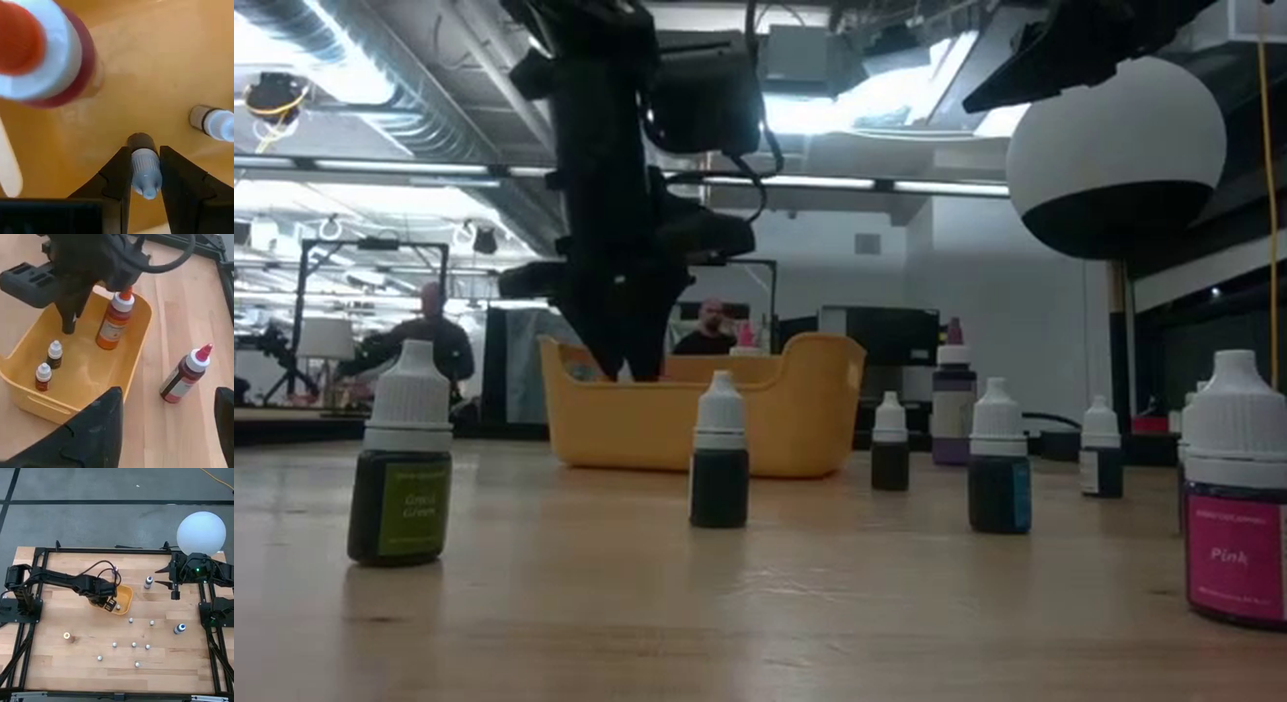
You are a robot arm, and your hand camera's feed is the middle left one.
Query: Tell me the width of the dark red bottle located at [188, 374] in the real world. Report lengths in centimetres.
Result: approximately 3.3 centimeters
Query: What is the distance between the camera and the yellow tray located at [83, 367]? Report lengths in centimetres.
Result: approximately 41.6 centimeters
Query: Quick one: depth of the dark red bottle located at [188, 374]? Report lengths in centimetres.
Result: approximately 38.0 centimeters
